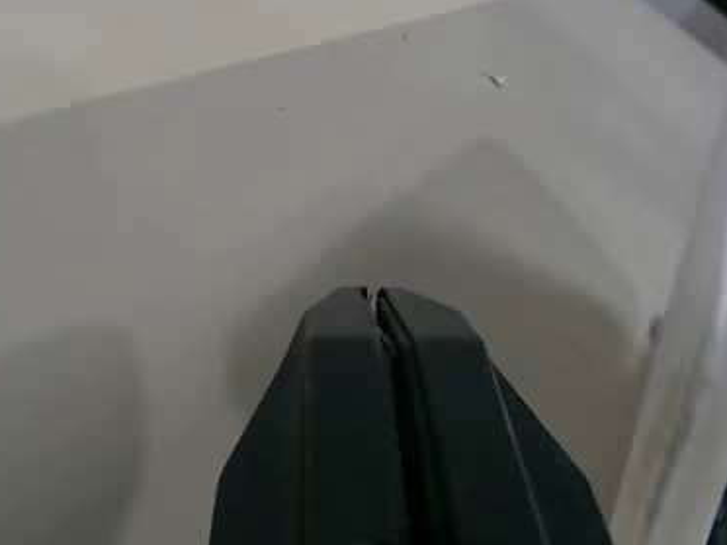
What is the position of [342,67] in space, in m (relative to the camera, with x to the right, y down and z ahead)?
(-0.008, -0.074, 0.277)

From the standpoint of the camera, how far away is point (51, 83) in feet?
0.624

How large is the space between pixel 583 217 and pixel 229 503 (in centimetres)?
25.1

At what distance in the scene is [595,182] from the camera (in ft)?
1.052

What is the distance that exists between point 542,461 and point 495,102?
0.276 metres

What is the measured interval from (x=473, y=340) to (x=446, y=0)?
1.086ft

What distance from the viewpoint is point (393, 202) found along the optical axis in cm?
23.7

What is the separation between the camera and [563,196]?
0.297 m

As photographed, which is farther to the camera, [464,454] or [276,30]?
[276,30]

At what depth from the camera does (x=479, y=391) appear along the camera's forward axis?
0.071 meters

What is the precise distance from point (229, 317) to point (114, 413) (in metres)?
0.038

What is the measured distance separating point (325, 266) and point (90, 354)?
0.073 metres

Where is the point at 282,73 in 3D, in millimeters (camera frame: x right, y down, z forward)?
(-27, -66, 252)

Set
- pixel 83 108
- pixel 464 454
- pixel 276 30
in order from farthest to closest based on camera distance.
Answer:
pixel 276 30 → pixel 83 108 → pixel 464 454

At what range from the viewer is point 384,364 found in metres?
0.074

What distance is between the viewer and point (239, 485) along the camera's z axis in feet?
0.211

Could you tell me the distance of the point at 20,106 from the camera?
17.9 cm

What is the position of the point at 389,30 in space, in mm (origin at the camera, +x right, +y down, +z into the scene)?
(10, -100, 318)

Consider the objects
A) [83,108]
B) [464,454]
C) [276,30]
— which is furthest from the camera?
[276,30]

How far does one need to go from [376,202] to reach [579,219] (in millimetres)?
95

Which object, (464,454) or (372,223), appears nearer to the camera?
(464,454)

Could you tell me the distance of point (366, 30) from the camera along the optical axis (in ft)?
1.006
